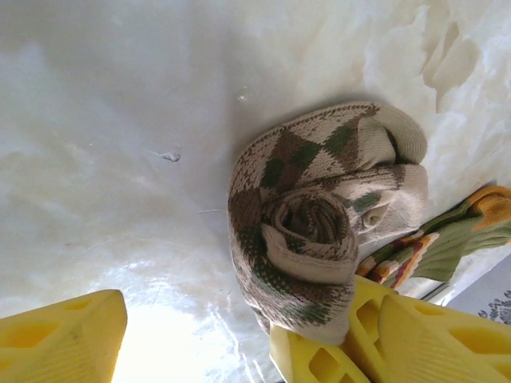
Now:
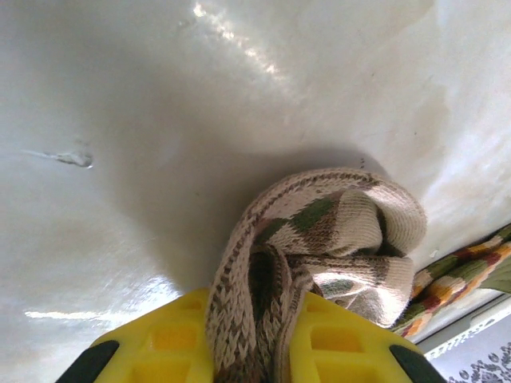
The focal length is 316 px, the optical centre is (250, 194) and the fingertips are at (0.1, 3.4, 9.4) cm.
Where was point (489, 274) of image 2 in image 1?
[418, 262]
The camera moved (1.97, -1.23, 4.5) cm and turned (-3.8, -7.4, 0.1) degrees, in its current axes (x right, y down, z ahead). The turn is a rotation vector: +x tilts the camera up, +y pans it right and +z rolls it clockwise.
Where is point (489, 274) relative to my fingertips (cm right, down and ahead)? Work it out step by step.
In image 1: (418, 262)
Lens distortion: small
Corrected for the turn = (418, 262) rotated by (3.8, 7.4, -0.1) degrees = (472, 245)
Shift in y = 245 - 274 = -29 px
Pixels from centre = 245 - 194 = 51 px
Depth = (focal length × move down - pixels from centre × move ahead) / shift = (316 × (-1.23) - 51 × 4.5) / (-29) = (-388.68 - 229.5) / (-29) = -618.18 / (-29) = 21.3 cm
Right of the camera ≈ 16.4 cm
Down from the camera ≈ 5.5 cm
From the fingertips = (right, down, depth) - fingertips = (16.4, 5.5, 21.3) - (0.1, 3.4, 9.4) = (16.3, 2.1, 11.9) cm
Between the fingers? no
